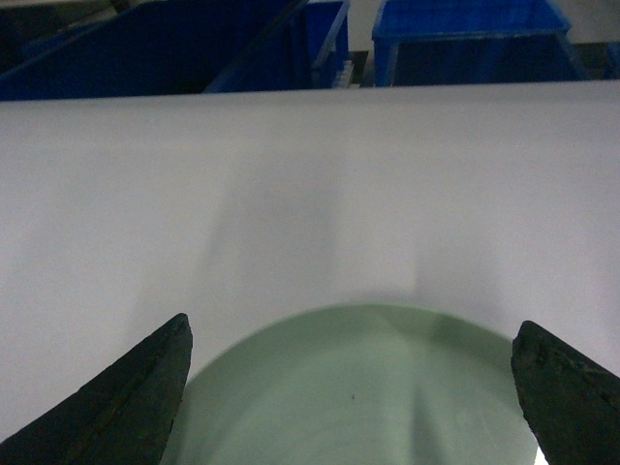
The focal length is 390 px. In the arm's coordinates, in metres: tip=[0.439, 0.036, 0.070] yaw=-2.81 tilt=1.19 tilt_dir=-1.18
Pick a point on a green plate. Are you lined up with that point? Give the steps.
Green plate: pixel (358, 387)
Where the gripper would land, going straight down: (365, 406)
Error right in the image ~ -0.002 m
Error up in the image ~ 0.008 m
Image right, in the arm's axes = (cos(yaw), sin(yaw)) = (cos(-2.81), sin(-2.81)) = (-0.946, -0.326)
Image up, in the arm's axes = (-sin(yaw), cos(yaw)) = (0.326, -0.946)
Move = error right * image right + error up * image up = -0.002 * (-0.946, -0.326) + 0.008 * (0.326, -0.946) = (0.005, -0.007) m
New position = tip + move = (0.439, 0.036) + (0.005, -0.007) = (0.444, 0.029) m
Distance to move = sqrt(0.005**2 + (-0.007)**2) = 0.009 m
Lined up (within 0.02 m)? 0.009 < 0.02, so yes
